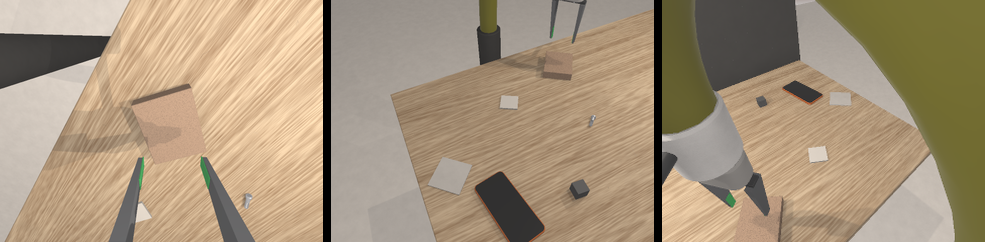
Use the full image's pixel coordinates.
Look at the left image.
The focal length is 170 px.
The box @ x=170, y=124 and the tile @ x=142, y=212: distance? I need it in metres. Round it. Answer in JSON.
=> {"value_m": 0.23}
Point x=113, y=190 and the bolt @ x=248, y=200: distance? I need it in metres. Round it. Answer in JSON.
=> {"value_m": 0.27}
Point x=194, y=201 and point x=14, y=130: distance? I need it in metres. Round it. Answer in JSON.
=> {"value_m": 1.48}
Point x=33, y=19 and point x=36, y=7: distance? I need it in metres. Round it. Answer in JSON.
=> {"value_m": 0.06}
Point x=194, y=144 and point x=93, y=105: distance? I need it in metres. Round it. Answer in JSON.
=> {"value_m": 0.17}
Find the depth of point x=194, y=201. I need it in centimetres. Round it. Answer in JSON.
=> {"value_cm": 36}
